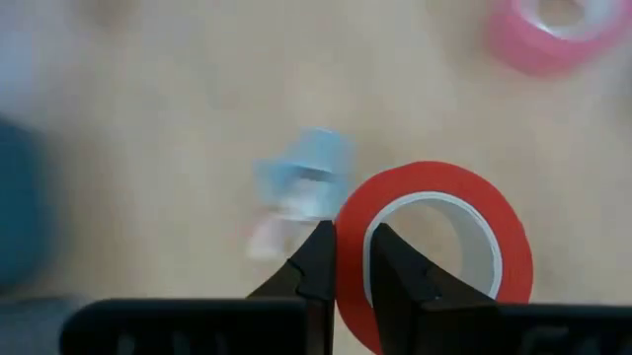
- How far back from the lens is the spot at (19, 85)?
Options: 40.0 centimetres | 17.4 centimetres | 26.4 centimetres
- 26.4 centimetres
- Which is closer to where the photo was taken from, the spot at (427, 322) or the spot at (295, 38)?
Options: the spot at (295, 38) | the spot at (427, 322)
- the spot at (427, 322)
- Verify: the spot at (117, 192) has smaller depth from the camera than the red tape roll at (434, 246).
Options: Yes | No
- No
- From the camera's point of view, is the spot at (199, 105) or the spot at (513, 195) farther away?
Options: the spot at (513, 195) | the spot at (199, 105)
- the spot at (199, 105)
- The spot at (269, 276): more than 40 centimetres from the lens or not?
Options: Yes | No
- No
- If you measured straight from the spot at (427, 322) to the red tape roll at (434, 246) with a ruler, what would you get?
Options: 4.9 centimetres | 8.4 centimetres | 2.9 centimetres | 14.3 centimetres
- 14.3 centimetres
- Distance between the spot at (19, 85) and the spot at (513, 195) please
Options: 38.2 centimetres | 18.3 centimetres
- 38.2 centimetres
